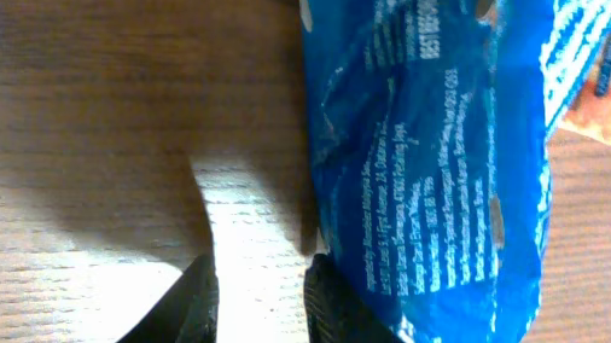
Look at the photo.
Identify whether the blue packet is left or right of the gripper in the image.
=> Right
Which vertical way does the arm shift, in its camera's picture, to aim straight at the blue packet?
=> Up
